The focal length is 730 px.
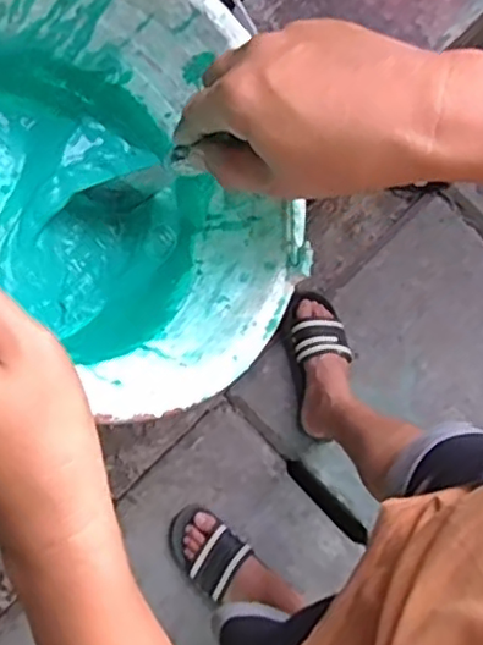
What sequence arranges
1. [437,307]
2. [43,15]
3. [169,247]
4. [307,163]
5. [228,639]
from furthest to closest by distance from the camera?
[437,307], [228,639], [169,247], [43,15], [307,163]

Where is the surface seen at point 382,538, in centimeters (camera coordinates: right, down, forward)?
(10.3, 15.9, 56.4)

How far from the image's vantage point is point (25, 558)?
0.939 ft

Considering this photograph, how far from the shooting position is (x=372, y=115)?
298 millimetres

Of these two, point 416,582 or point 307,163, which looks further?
point 416,582

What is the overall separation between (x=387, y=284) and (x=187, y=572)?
0.651 meters

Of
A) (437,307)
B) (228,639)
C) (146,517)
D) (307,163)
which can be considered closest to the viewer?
(307,163)

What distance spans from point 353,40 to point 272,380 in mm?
1093

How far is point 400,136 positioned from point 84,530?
0.660 ft

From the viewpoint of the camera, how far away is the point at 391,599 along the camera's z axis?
44.5 cm

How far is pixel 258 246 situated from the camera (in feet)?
1.407

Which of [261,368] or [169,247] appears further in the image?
[261,368]

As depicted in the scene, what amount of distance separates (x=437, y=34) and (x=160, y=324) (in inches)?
13.49

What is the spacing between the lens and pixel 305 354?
1344 millimetres

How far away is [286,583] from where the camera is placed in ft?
4.298

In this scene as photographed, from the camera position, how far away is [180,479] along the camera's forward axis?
131.9cm

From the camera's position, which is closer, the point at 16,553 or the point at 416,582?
the point at 16,553

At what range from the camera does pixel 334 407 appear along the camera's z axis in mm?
1236

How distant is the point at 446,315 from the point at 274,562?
0.570 m

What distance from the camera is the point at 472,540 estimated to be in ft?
1.357

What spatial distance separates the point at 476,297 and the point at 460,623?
3.828 feet

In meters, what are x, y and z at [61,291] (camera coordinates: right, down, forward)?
(-0.121, -0.021, 0.478)

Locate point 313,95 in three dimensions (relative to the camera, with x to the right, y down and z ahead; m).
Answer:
(0.031, -0.097, 0.308)
